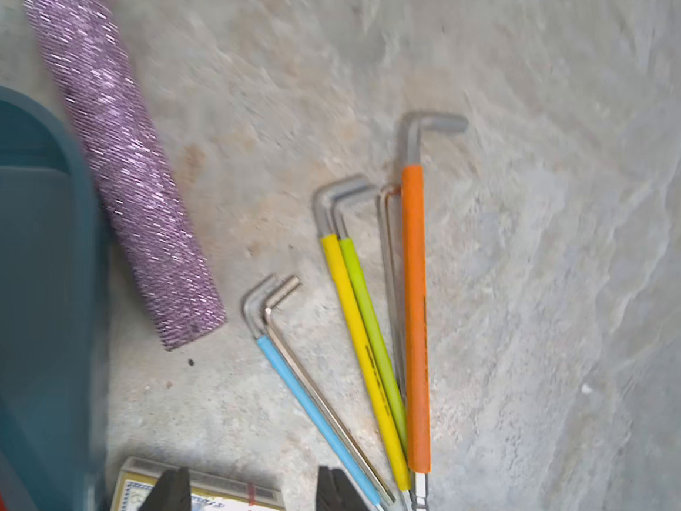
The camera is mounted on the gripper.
Prompt: How much farther off is the yellow hex key near <364, 360> than the purple glitter microphone near <123, 163>? Give it in cm. Answer in a sentence.
Response: Seen from the camera, the yellow hex key near <364, 360> lies further off than the purple glitter microphone near <123, 163> by about 5.6 centimetres.

Prompt: What's the distance to the spot at <254, 491> from the camera position? Give it in cm. Answer in a sentence.
Response: The camera depth at the spot at <254, 491> is 20.5 centimetres.

Prompt: Compute the depth of the desktop near <623, 195> in camera coordinates. Give it in cm. Answer in a sentence.
Response: The camera sees the desktop near <623, 195> at a depth of 28.6 centimetres.

Prompt: How far back from the lens is the orange hex key near <414, 316>? Give it in cm. Answer in a sentence.
Response: Relative to the camera, the orange hex key near <414, 316> sits at a depth of 23.4 centimetres.

